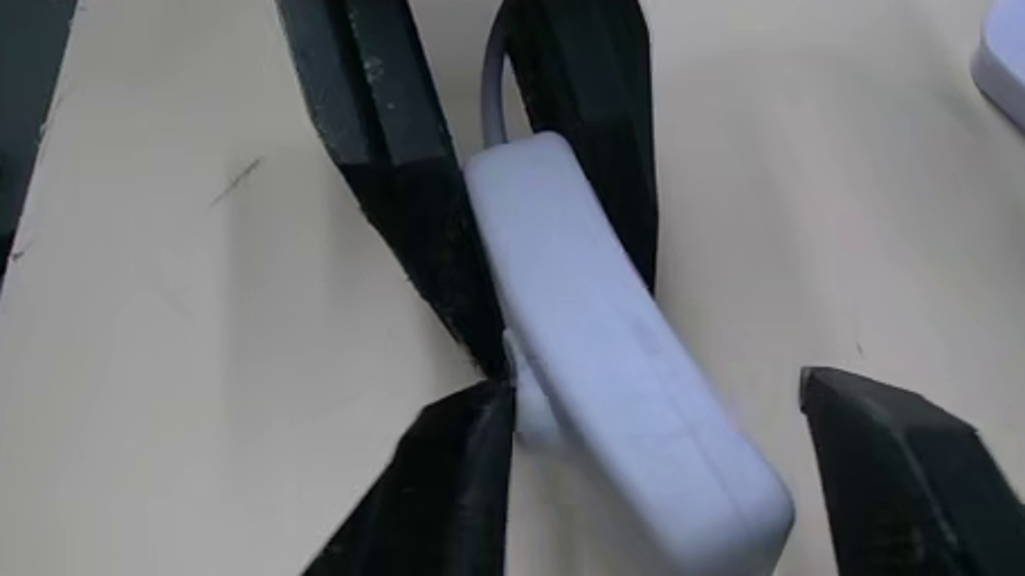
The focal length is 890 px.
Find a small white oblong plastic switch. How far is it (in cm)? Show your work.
Position in the image: (706, 509)
Edge pixels: (553, 412), (675, 334)
Span in the image = sqrt((675 - 553)**2 + (412 - 334)**2) = 145 px
Actual span ~ 1.5 cm
Distance = focal length * actual span / span in the image = 890 * 1.5 / 145 = 9.2 cm
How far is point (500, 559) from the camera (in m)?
0.080
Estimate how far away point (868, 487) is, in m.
0.081
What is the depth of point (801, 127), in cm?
20.8
